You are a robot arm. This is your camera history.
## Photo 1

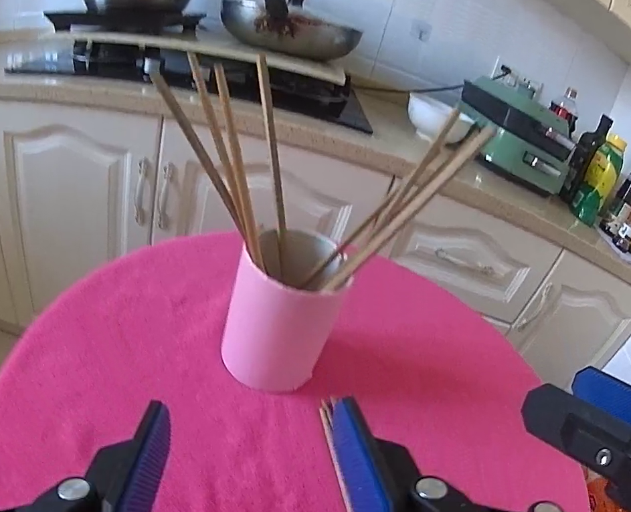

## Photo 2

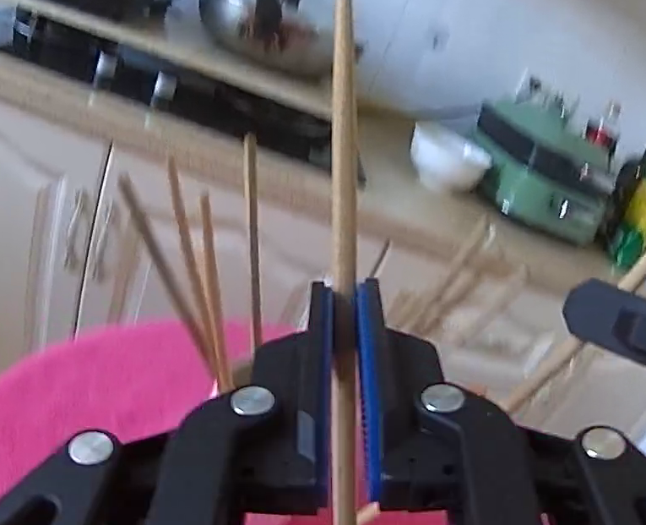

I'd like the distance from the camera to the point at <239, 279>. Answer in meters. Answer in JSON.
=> {"result_m": 0.742}
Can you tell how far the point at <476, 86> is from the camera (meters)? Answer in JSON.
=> {"result_m": 1.163}
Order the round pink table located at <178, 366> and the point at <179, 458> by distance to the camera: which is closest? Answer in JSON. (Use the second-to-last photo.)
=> {"result": "point at <179, 458>"}
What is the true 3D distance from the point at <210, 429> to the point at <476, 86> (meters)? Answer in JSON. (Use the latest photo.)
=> {"result_m": 1.236}
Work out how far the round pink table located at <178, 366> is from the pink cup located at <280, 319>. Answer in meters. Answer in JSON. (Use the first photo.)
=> {"result_m": 0.101}
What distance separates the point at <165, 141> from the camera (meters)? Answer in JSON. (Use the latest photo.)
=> {"result_m": 0.635}
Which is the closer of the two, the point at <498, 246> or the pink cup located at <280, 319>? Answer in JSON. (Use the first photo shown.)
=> {"result": "pink cup located at <280, 319>"}
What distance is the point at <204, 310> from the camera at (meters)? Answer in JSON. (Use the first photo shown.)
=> {"result_m": 0.365}
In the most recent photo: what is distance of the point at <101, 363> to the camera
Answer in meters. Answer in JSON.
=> {"result_m": 0.398}
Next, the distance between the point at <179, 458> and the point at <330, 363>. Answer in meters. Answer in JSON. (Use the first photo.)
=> {"result_m": 0.162}
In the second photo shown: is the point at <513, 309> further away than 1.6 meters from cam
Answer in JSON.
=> {"result": false}
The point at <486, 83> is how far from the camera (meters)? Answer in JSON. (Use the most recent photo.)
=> {"result_m": 1.161}
